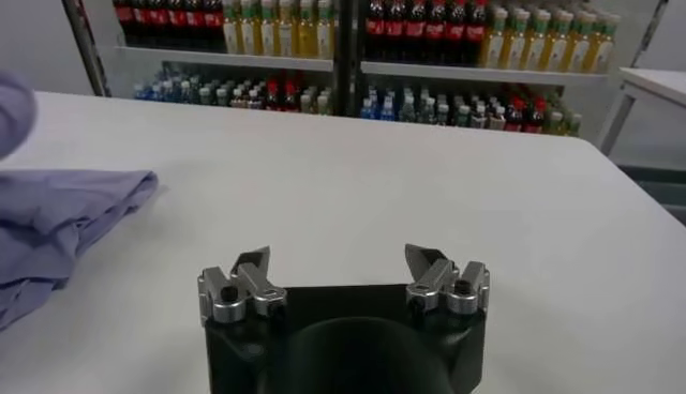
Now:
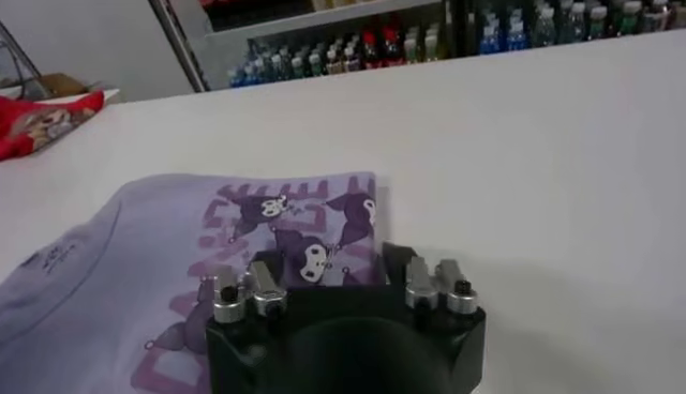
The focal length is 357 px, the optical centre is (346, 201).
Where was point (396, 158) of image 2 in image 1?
[226, 166]
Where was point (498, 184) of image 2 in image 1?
[279, 188]
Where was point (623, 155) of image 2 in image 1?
[352, 182]
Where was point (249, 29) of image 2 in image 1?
[164, 52]
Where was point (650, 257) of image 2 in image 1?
[331, 228]
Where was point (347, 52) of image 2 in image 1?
[252, 94]
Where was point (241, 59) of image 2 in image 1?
[151, 77]
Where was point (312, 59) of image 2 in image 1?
[219, 92]
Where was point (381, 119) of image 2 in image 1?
[229, 141]
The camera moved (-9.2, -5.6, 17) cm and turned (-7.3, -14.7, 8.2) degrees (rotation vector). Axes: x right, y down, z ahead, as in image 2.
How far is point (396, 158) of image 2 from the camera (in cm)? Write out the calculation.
Same point in image 1: (226, 166)
Lens distortion: small
Without the rotation = (226, 166) rotated by (7.3, 14.7, -8.2) degrees = (314, 133)
Disparity in x = 314 - 396 = -82 px
Pixels from centre = 314 - 346 = -32 px
Depth = (focal length · move right - pixels from centre · move ahead) / disparity = (357 · (-9.2) - (-32) · 17) / (-82) = (-3284.4 - (-544)) / (-82) = -2740.4 / (-82) = 33.4 cm
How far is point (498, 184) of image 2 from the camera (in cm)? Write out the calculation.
Same point in image 1: (279, 188)
Lens distortion: small
Without the rotation = (279, 188) rotated by (7.3, 14.7, -8.2) degrees = (367, 146)
Disparity in x = 367 - 498 = -131 px
Pixels from centre = 367 - 346 = 21 px
Depth = (focal length · move right - pixels from centre · move ahead) / disparity = (357 · (-9.2) - 21 · 17) / (-131) = (-3284.4 - 357) / (-131) = -3641.4 / (-131) = 27.8 cm
